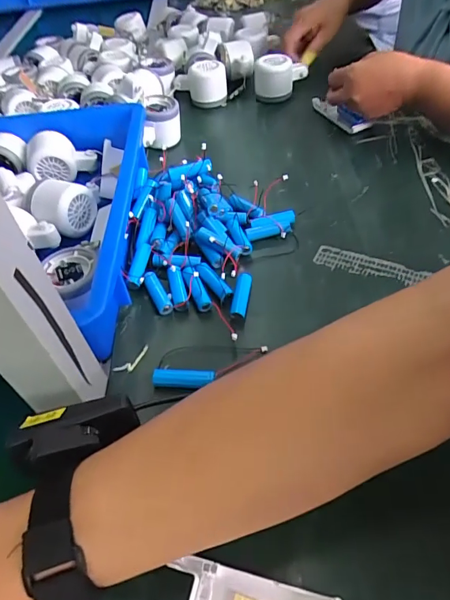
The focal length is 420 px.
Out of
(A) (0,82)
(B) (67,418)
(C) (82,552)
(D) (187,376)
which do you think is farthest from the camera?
(A) (0,82)

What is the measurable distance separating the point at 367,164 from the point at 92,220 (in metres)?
0.346

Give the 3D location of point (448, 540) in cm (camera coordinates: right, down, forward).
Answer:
(15.1, 16.2, 28.6)

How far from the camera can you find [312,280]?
0.416 metres

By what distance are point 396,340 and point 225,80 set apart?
0.627 m

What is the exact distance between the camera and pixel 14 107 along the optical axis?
0.638m

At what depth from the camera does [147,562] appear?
199 millimetres

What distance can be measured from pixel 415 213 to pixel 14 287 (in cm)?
41.5

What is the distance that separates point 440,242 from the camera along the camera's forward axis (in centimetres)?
43.0

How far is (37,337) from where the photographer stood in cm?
23.5

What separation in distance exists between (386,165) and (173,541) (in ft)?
1.616

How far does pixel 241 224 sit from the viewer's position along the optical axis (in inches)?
18.43

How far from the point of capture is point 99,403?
246mm

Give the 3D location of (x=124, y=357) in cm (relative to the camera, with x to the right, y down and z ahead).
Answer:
(-8.4, 4.8, 35.7)

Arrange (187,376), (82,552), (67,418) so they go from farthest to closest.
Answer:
(187,376), (67,418), (82,552)

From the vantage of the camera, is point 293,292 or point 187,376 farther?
point 293,292

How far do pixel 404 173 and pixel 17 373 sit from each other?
475mm

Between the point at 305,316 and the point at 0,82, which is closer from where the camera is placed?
the point at 305,316

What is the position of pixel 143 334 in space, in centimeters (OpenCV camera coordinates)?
(-7.2, 3.1, 37.6)

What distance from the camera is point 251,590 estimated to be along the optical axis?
9.87 inches

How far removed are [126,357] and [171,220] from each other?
167 millimetres

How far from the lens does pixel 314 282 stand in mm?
414

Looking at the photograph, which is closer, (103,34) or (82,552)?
(82,552)
